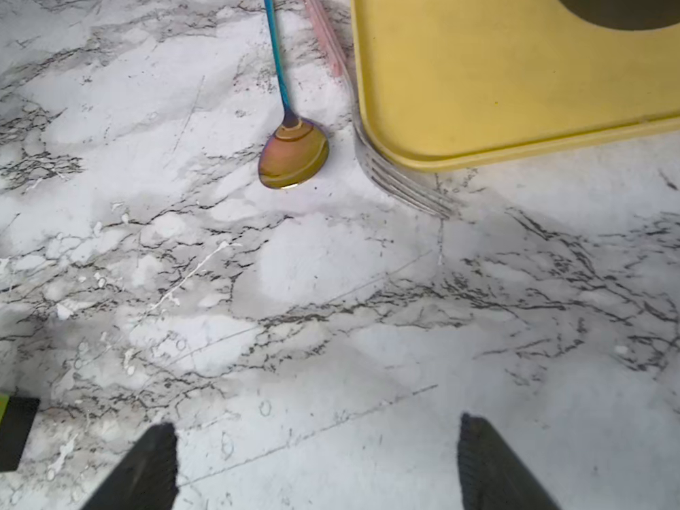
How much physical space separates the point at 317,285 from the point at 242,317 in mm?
41

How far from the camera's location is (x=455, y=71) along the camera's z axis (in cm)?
24.1

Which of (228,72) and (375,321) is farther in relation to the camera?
(228,72)

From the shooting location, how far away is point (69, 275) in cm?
26.2

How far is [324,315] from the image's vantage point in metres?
0.22

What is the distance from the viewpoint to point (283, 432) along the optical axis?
8.25 inches

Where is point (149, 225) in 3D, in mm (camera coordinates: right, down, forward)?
(-112, -17, 260)

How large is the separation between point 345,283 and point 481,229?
68 mm

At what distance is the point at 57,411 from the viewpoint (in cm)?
23.8

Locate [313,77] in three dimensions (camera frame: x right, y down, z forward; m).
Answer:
(-0.017, -0.101, 0.266)

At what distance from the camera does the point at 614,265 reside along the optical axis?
0.20 meters

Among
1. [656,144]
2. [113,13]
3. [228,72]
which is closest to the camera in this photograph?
[656,144]

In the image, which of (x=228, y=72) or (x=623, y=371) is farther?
(x=228, y=72)

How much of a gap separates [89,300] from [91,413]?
0.184 feet

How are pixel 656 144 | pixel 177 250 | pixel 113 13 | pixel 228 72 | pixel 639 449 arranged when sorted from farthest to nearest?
pixel 113 13, pixel 228 72, pixel 177 250, pixel 656 144, pixel 639 449

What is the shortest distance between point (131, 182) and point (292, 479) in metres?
0.18

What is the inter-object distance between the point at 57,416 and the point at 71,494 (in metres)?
0.04

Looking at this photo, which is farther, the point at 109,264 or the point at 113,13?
the point at 113,13

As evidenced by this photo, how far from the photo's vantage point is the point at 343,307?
220 millimetres

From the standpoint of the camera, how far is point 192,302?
23.9cm

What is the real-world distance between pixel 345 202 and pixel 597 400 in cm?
13.1

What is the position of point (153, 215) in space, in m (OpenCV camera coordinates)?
(-0.111, -0.023, 0.262)

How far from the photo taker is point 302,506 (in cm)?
19.9
